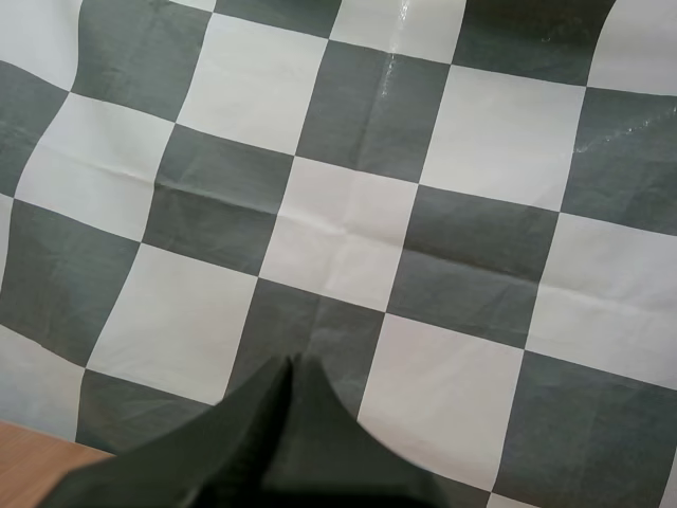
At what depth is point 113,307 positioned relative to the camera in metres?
0.48

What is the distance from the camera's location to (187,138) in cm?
51.1

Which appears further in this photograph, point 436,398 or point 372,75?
point 372,75

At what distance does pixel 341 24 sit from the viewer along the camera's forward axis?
52.0 centimetres

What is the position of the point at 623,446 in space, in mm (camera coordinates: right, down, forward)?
(292, 194, 419)

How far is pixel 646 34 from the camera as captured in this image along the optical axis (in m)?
0.46

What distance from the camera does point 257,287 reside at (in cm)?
48.8

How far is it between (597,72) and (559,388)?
36.3 centimetres

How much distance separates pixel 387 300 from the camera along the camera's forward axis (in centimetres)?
47.7

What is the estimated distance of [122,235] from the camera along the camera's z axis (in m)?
0.50

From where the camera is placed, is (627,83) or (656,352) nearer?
(656,352)

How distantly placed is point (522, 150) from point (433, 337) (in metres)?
0.24

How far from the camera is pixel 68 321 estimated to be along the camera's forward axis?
0.48m

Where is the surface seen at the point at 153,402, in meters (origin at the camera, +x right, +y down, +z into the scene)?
(-0.214, 0.165, 0.466)

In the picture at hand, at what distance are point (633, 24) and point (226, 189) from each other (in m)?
0.51

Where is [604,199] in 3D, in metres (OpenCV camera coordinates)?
(0.291, -0.065, 0.448)

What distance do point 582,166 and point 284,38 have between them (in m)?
0.39

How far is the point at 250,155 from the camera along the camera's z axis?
1.672ft

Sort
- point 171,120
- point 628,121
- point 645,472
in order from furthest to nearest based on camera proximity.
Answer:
1. point 171,120
2. point 628,121
3. point 645,472

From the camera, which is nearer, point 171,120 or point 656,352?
point 656,352

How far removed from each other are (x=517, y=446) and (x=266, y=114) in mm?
481

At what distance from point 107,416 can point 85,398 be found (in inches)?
1.36

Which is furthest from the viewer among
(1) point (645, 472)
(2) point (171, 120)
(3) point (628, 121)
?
(2) point (171, 120)
